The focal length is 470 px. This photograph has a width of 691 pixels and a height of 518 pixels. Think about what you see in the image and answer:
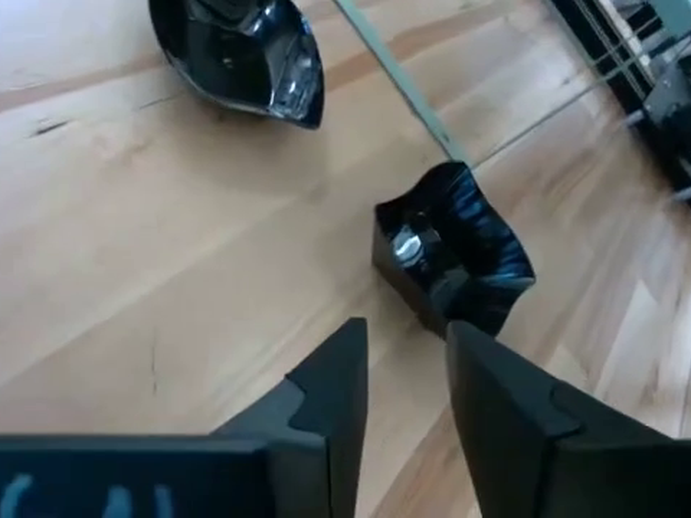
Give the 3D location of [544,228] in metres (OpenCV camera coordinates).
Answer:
(0.153, -0.024, 0.348)

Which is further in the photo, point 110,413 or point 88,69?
point 88,69

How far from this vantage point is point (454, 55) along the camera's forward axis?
363mm

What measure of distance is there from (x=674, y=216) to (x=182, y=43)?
0.51 meters

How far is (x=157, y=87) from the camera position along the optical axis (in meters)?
0.22

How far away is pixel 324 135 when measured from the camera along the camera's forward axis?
0.27m

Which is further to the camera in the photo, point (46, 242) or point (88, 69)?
point (88, 69)

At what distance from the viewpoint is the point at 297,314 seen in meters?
0.22

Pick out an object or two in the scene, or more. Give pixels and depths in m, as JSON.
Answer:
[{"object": "wavy-edged plate", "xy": [455, 266], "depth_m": 0.277}, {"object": "rounder plate", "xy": [238, 59], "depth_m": 0.233}]

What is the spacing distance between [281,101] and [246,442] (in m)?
0.21

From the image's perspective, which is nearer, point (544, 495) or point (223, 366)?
point (544, 495)

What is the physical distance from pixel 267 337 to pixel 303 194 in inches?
3.06

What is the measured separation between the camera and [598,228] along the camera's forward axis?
391 millimetres

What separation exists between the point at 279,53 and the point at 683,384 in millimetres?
410

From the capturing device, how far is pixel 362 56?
305 mm

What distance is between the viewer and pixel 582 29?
0.51 m

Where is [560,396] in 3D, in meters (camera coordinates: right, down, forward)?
(0.032, 0.020, 0.067)

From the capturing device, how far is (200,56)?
222 millimetres
